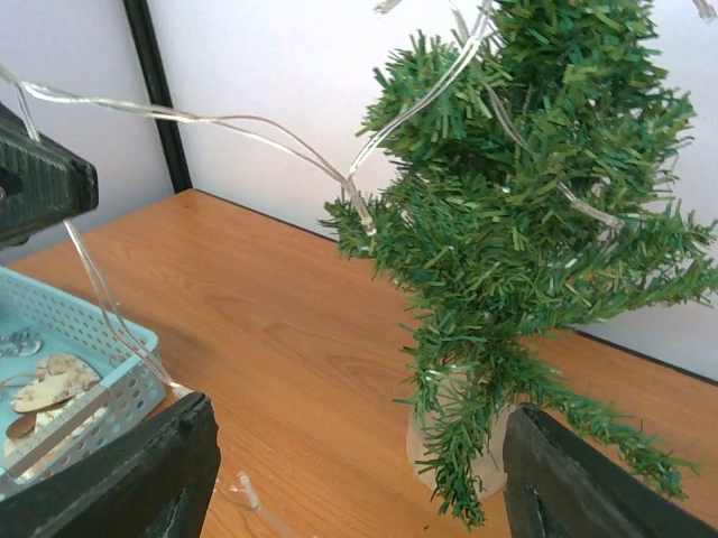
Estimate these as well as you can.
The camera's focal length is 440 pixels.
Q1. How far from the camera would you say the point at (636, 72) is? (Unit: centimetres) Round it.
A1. 18cm

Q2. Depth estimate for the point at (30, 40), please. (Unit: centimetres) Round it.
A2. 64cm

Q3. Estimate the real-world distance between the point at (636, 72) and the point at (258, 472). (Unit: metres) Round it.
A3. 0.39m

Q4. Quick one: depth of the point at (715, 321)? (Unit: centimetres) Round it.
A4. 45cm

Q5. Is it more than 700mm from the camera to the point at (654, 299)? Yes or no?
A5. no

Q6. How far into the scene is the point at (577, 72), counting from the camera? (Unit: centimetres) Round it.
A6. 18cm

